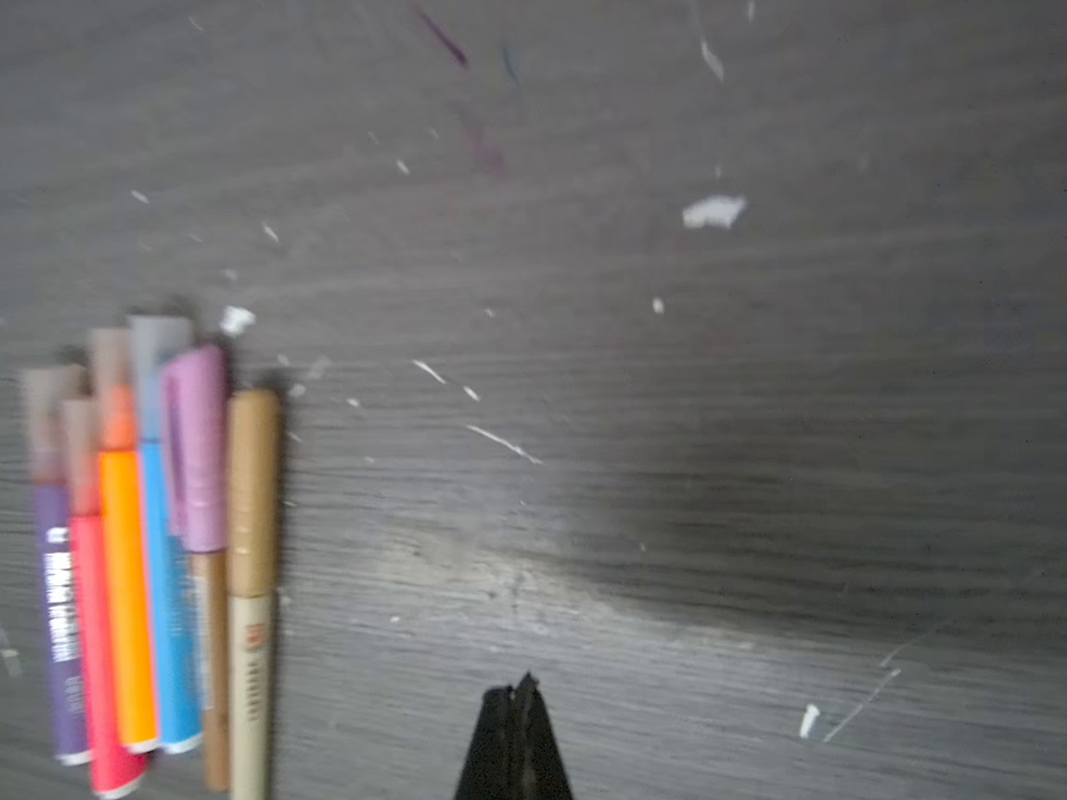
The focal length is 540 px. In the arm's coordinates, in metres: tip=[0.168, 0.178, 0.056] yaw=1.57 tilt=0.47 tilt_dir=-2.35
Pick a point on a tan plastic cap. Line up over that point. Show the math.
Tan plastic cap: at (256, 406)
Spot straight below the gripper: (577, 583)
Gap right in the picture ≈ -0.091 m
Gap up in the picture ≈ 0.042 m
Picture right, in the arm's axes = (cos(yaw), sin(yaw)) = (cos(1.57), sin(1.57)) = (0.001, 1.000)
Picture up, in the arm's axes = (-sin(yaw), cos(yaw)) = (-1.000, 0.001)
Move = gap right · picture right + gap up · picture up = -0.091 · (0.001, 1.000) + 0.042 · (-1.000, 0.001) = (-0.042, -0.091) m
Goal = tip + move = (0.168, 0.178) + (-0.042, -0.091) = (0.126, 0.087) m
Length of the move = √((-0.042)² + (-0.091)²) = 0.100 m
Lined up before moving (within 0.02 m)? 0.100 ≥ 0.02, so no
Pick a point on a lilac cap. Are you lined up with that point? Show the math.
Lilac cap: at (197, 373)
Spot straight below the gripper: (577, 583)
Gap right in the picture ≈ -0.110 m
Gap up in the picture ≈ 0.050 m
Picture right, in the arm's axes = (cos(yaw), sin(yaw)) = (cos(1.57), sin(1.57)) = (0.001, 1.000)
Picture up, in the arm's axes = (-sin(yaw), cos(yaw)) = (-1.000, 0.001)
Move = gap right · picture right + gap up · picture up = -0.110 · (0.001, 1.000) + 0.050 · (-1.000, 0.001) = (-0.050, -0.110) m
Goal = tip + move = (0.168, 0.178) + (-0.050, -0.110) = (0.118, 0.068) m
Length of the move = √((-0.050)² + (-0.110)²) = 0.121 m
Lined up (within 0.02 m)? 0.121 ≥ 0.02, so no
